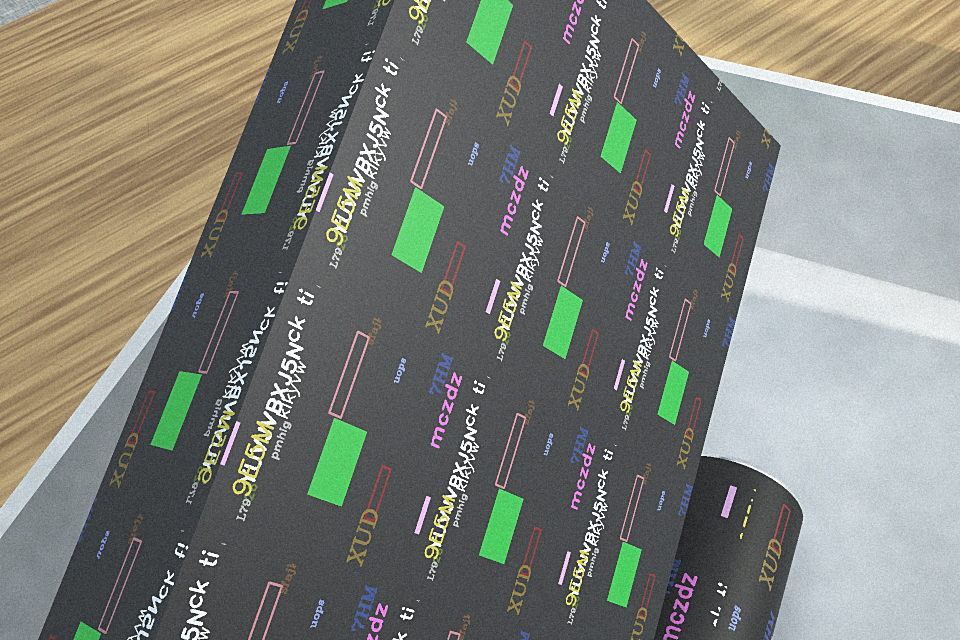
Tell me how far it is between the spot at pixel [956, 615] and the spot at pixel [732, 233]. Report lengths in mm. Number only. 212
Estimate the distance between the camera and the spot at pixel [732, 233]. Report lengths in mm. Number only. 385
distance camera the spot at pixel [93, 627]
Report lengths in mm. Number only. 245
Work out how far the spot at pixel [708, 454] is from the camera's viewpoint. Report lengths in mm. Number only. 436
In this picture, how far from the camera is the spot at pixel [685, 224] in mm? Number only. 363
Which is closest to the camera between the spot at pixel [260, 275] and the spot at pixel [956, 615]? spot at pixel [260, 275]
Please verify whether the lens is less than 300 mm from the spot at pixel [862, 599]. No
